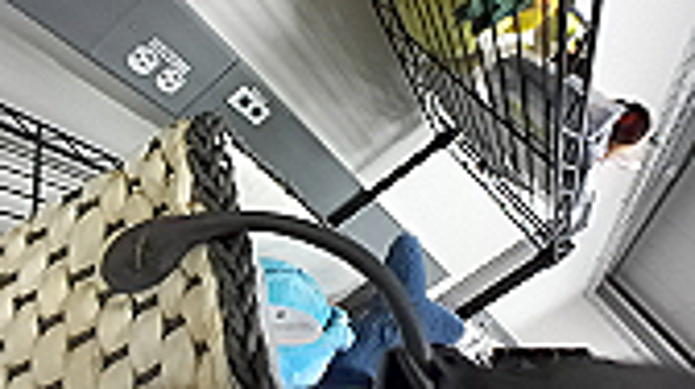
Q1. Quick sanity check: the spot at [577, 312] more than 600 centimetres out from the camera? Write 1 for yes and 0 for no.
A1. 0

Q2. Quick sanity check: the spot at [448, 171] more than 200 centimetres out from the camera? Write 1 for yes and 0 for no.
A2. 0

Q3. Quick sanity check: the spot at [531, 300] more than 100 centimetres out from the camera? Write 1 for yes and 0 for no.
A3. 1

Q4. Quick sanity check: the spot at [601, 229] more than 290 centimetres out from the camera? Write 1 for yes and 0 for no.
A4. 0

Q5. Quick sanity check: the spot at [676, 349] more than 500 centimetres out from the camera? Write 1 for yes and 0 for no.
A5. 0

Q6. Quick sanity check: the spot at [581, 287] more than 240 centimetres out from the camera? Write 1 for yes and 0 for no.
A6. 1

